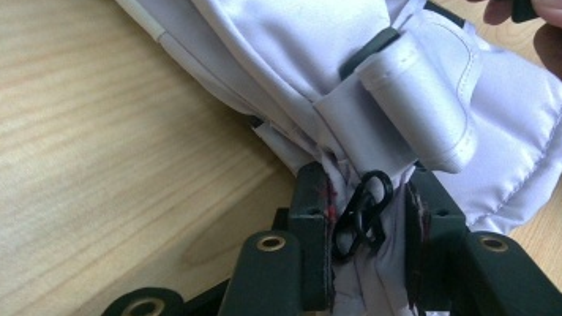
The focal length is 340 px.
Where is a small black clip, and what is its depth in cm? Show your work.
Location: (359, 221)
Edges: (343, 260), (389, 179)
Apparent size = √((389 - 343)² + (260 - 179)²) = 93 px
Physical size ≈ 2.6 cm
Depth = focal length · physical size / apparent size = 340 · 2.6 / 93 = 9.5 cm
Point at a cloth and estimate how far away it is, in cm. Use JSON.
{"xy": [444, 103], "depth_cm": 7.9}
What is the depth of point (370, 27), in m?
0.09
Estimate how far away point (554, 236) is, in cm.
18.5
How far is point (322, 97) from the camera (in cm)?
8.7
